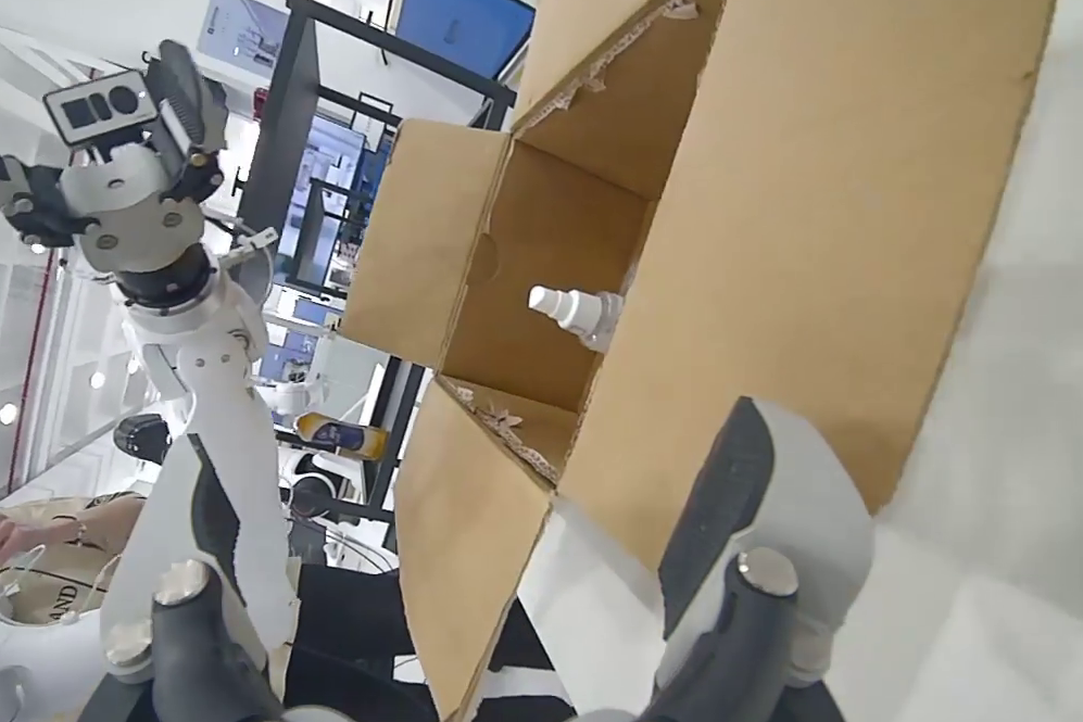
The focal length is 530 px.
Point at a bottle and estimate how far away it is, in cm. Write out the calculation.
Position in the image: (356, 441)
Edges: (295, 425), (384, 446)
Span in pixels = sqrt((384 - 295)^2 + (446 - 425)^2) = 91 px
Physical span: about 17.7 cm
Depth = focal length * physical span / span in pixels = 530 * 17.7 / 91 = 103.1 cm
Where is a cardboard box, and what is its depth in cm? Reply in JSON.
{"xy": [782, 106], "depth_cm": 15.4}
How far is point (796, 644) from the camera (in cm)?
7.4
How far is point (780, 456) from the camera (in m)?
0.081
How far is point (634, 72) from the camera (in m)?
0.302
